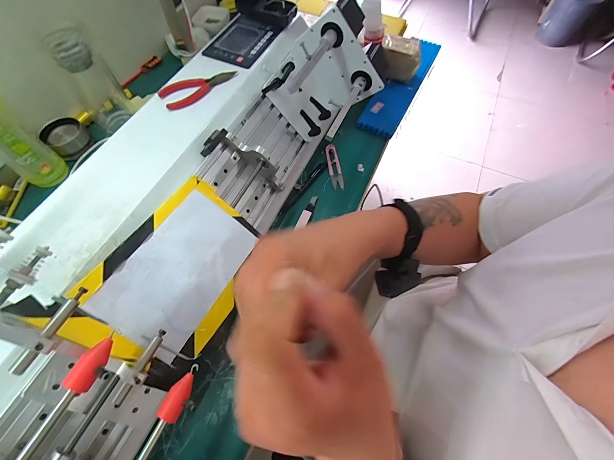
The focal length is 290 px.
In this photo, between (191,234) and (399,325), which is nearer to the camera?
(191,234)

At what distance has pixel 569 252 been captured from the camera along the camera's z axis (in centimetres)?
23.1

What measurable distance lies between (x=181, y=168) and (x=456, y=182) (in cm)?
176.7

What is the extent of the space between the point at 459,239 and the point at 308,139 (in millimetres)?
294

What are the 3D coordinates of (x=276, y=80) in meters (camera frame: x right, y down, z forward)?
(-0.047, -0.230, 0.447)

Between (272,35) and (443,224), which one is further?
(272,35)

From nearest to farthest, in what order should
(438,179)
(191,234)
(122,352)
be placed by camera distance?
(122,352)
(191,234)
(438,179)

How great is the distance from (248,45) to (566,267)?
0.54 metres

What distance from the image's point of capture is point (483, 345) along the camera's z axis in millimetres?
259

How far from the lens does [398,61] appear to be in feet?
2.02

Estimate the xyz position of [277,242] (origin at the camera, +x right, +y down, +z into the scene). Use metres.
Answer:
(-0.028, 0.012, 0.277)

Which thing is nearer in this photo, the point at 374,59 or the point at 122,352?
the point at 122,352

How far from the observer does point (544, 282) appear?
239 millimetres

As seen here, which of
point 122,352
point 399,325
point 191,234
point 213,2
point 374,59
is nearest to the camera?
point 122,352

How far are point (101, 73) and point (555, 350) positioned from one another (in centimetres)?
71.4

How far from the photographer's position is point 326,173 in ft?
1.77

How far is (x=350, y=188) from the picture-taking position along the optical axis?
1.735ft

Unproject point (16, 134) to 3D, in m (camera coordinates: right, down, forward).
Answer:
(-0.457, -0.150, 0.458)

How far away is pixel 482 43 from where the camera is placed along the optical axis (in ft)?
6.63

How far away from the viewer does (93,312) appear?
29.5 centimetres

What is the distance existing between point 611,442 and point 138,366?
13.43 inches

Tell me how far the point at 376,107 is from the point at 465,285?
1.373 feet

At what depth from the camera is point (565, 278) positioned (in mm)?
224
